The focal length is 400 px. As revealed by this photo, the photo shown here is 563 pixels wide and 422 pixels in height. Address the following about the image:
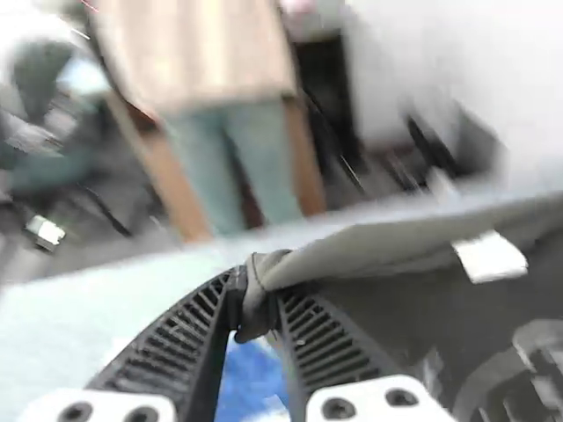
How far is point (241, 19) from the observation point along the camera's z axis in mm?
879

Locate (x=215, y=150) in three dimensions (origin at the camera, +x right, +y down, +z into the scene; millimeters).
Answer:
(-152, -151, 1067)

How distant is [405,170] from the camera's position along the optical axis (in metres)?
2.021

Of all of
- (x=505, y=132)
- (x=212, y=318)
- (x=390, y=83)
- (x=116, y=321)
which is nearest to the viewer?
(x=212, y=318)

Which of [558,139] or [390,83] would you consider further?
[390,83]

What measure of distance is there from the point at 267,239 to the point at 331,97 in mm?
1353

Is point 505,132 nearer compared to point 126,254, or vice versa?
point 505,132

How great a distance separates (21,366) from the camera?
0.591 meters

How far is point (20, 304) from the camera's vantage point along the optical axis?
71.2 cm

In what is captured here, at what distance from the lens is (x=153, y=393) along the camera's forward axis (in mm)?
79

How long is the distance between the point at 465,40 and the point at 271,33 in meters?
0.802

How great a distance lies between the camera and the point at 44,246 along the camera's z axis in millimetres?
2245

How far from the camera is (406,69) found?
180.8 centimetres

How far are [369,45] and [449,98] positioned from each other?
17.21 inches

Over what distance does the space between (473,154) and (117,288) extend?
4.571 ft

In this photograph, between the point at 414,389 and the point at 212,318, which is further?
the point at 212,318

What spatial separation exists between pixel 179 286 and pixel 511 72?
1137 millimetres

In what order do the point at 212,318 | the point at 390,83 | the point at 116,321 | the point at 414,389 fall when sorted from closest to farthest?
the point at 414,389
the point at 212,318
the point at 116,321
the point at 390,83

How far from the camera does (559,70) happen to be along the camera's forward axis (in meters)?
1.014

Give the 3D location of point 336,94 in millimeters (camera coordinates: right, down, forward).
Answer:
(305, -534, 1899)

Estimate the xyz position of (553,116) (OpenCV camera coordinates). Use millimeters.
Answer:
(764, -246, 1086)

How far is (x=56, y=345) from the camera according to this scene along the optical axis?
61.2 centimetres

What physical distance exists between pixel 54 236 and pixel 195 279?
1.902 metres
